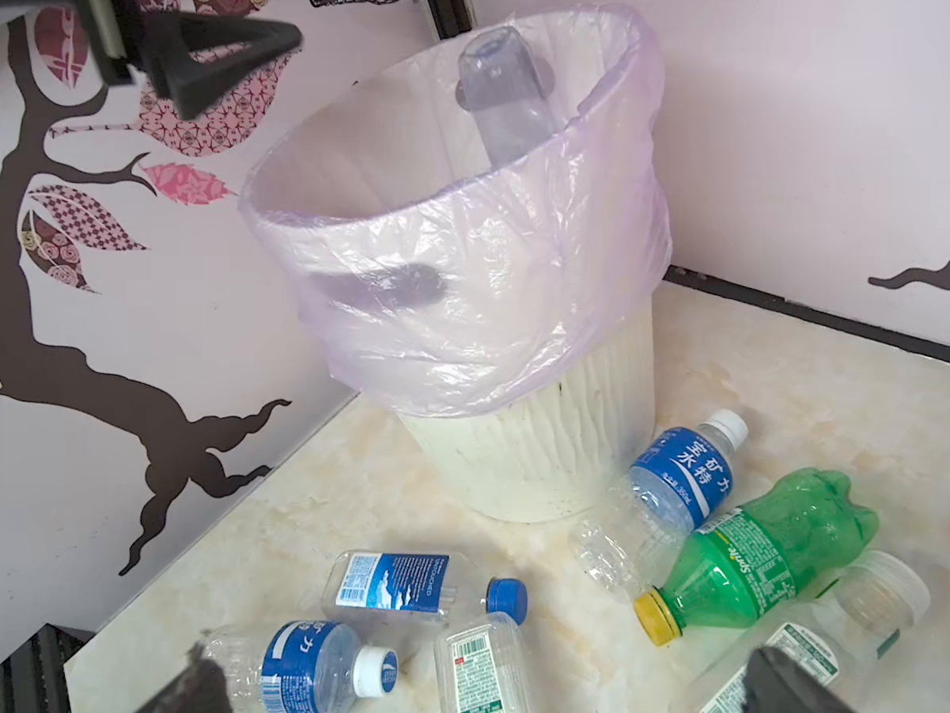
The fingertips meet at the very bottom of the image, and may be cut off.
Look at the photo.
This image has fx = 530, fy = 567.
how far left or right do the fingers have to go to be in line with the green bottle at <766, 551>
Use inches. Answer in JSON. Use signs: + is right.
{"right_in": 7.1}
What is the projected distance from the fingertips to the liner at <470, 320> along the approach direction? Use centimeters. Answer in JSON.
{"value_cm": 19.0}
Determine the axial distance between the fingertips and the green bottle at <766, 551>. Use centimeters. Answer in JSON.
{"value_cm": 18.7}
